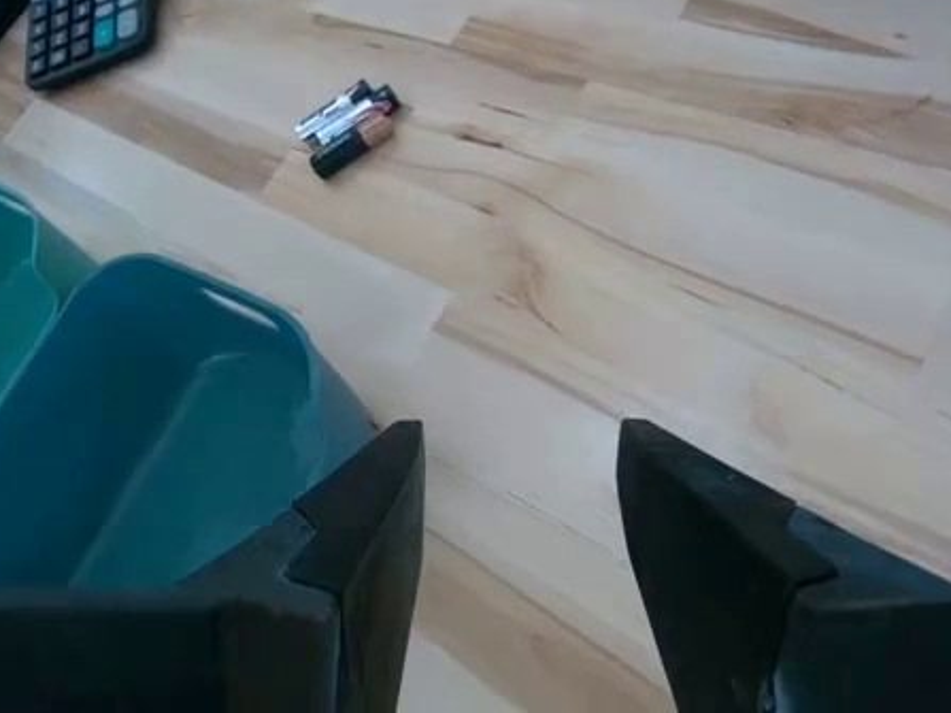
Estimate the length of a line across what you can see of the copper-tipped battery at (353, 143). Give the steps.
Real size ≈ 5.0 cm
Edges: (316, 169), (390, 119)
Size in pixels = sqrt((390 - 316)^2 + (169 - 119)^2) = 89 px
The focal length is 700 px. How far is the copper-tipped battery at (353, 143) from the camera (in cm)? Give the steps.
Depth = focal length * real size / size in pixels = 700 * 5.0 / 89 = 39.3 cm
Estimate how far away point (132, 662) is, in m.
0.036
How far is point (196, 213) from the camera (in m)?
0.426
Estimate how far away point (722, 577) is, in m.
0.070
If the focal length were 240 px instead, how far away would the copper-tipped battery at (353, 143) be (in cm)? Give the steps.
Depth = focal length * real size / size in pixels = 240 * 5.0 / 89 = 13.5 cm
